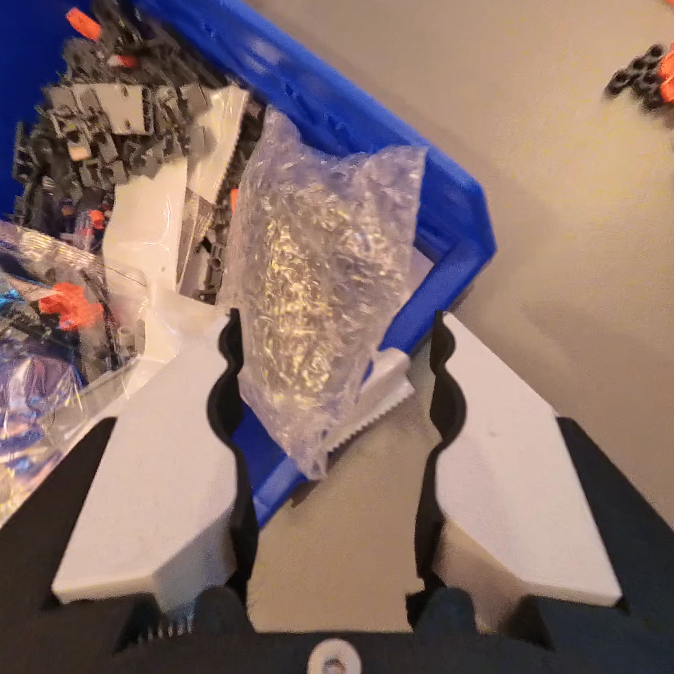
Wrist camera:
What's the depth of the spot at [614, 543] in this frame, in m? Digits only. -> 0.064
What depth does the camera see the spot at [472, 49] at, in m? Digits only. -> 0.238
Work out how far the spot at [493, 405] is from the camera's viewpoint. In m, please. Digits only. -> 0.093
